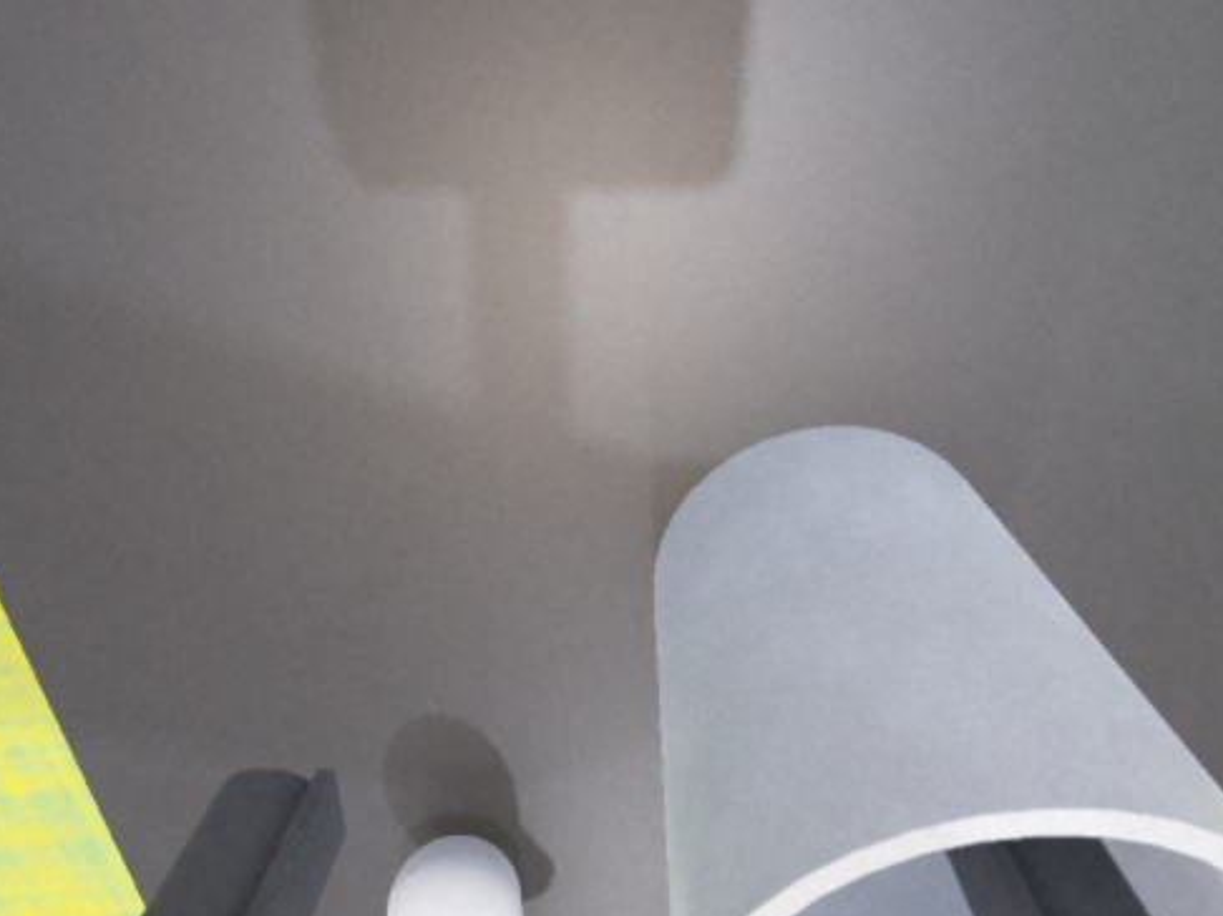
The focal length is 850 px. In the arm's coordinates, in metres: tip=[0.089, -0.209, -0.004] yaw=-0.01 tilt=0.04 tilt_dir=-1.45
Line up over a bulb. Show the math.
Bulb: pixel (461, 909)
Where the gripper would land: (636, 551)
Offset right in the image: about -0.037 m
Offset up in the image: about -0.073 m
Image right, in the arm's axes = (cos(yaw), sin(yaw)) = (cos(-0.01), sin(-0.01)) = (1.000, -0.010)
Image up, in the arm's axes = (-sin(yaw), cos(yaw)) = (0.010, 1.000)
Move = offset right * image right + offset up * image up = -0.037 * (1.000, -0.010) + (-0.073) * (0.010, 1.000) = (-0.038, -0.073) m
Goal = tip + move = (0.089, -0.209) + (-0.038, -0.073) = (0.051, -0.282) m
Length of the move = sqrt((-0.038)^2 + (-0.073)^2) = 0.082 m
Lined up before the move (within 0.02 m)? 0.082 >= 0.02, so no
